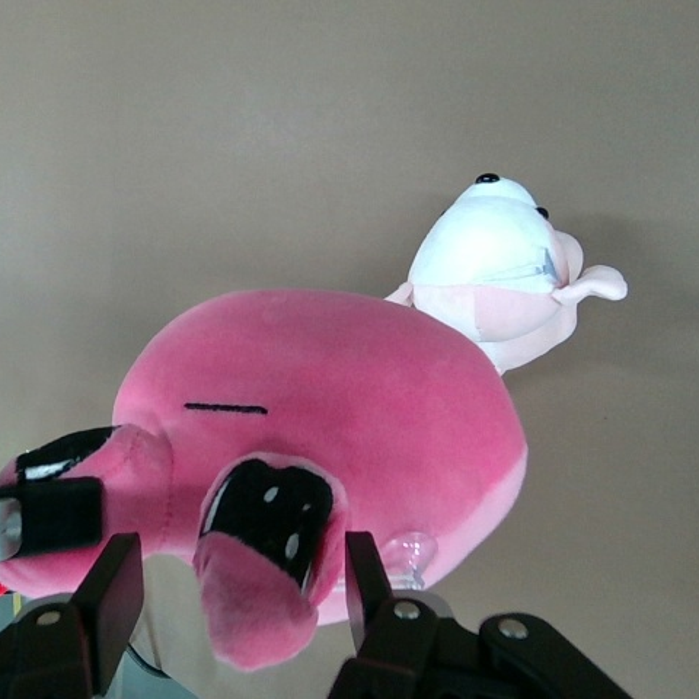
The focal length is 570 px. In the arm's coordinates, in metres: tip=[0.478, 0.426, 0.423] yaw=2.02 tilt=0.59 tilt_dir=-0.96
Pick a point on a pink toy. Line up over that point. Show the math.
Pink toy: pixel (293, 418)
Where the gripper would land: (241, 556)
Gap right in the picture: about -0.007 m (measured in the arm's xy plane; from this camera angle, the point appears right of the landing spot)
Gap up in the picture: about 0.030 m
Picture right, in the arm's axes = (cos(yaw), sin(yaw)) = (cos(2.02), sin(2.02)) = (-0.434, 0.901)
Picture up, in the arm's axes = (-sin(yaw), cos(yaw)) = (-0.901, -0.434)
Move = gap right * picture right + gap up * picture up = -0.007 * (-0.434, 0.901) + 0.030 * (-0.901, -0.434) = (-0.024, -0.019) m
Goal = tip + move = (0.478, 0.426) + (-0.024, -0.019) = (0.454, 0.407) m
Length of the move = sqrt((-0.024)^2 + (-0.019)^2) = 0.031 m
Lined up to begin with (within 0.02 m)? 0.031 >= 0.02, so no
